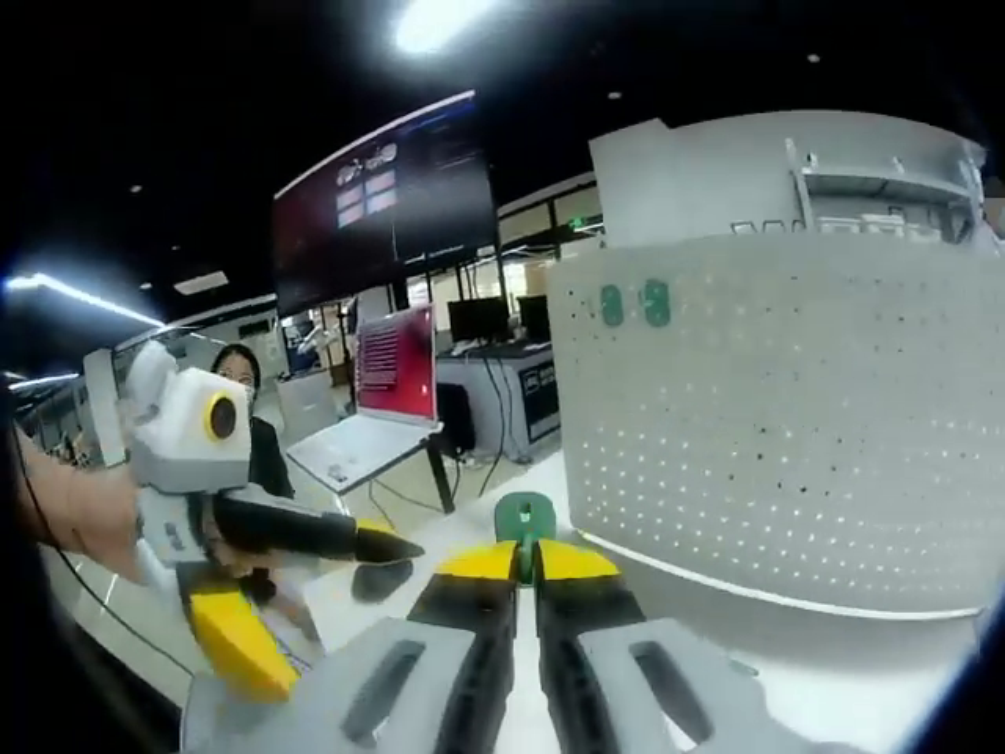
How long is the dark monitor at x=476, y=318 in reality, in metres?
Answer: 0.53
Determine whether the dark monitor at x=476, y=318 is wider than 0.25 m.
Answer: yep
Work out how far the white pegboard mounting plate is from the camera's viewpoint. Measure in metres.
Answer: 0.21
